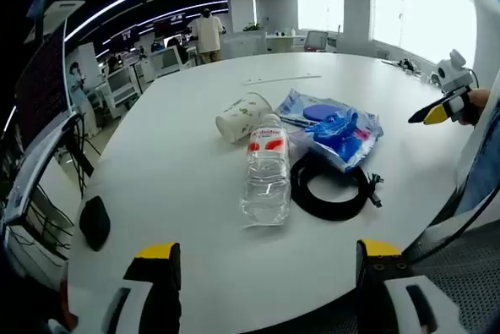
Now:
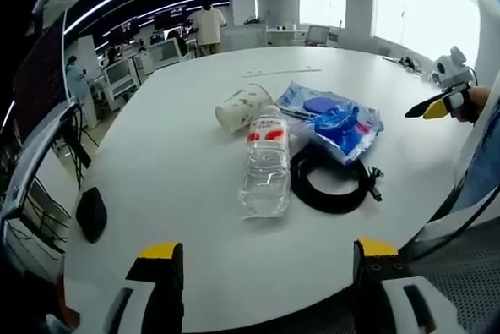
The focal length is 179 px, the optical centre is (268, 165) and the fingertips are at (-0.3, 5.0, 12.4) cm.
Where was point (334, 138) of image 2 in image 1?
[333, 146]
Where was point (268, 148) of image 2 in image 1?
[268, 158]
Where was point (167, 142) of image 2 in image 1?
[169, 152]
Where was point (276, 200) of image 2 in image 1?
[277, 209]
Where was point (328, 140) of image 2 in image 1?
[327, 148]
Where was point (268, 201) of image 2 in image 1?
[268, 210]
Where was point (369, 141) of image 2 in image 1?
[368, 147]
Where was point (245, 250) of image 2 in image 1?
[246, 258]
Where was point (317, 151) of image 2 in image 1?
[317, 159]
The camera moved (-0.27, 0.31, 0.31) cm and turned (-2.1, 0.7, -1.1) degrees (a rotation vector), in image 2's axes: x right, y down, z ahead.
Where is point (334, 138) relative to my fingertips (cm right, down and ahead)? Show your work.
Same point in image 1: (333, 146)
Lens distortion: small
With the camera's turn undone = (333, 146) rotated by (2.1, -0.7, 1.1) degrees = (331, 141)
Disparity in x = 331 - 334 = -3 px, too small to triangulate
Depth by eye ≈ 23.0 cm
Right of the camera ≈ 8.9 cm
Down from the camera ≈ -3.7 cm
From the fingertips = (right, down, depth) - fingertips = (8.9, -3.7, 23.0) - (-0.3, 5.0, 12.4) = (9.2, -8.7, 10.6) cm
Between the fingers? no
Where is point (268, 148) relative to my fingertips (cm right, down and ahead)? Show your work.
Same point in image 1: (268, 158)
Lens distortion: small
With the camera's turn undone = (268, 158) rotated by (2.1, -0.7, 1.1) degrees = (266, 151)
Disparity in y = 151 - 148 = 3 px, too small to triangulate
Depth by eye ≈ 19.2 cm
Right of the camera = (x - centre x) · depth / focal length = (268 - 268) · 19.2 / 179 = 0.0 cm
Down from the camera = (y - centre y) · depth / focal length = (148 - 165) · 19.2 / 179 = -1.8 cm
From the fingertips = (right, down, depth) - fingertips = (0.0, -1.8, 19.2) - (-0.3, 5.0, 12.4) = (0.3, -6.8, 6.8) cm
Between the fingers? no
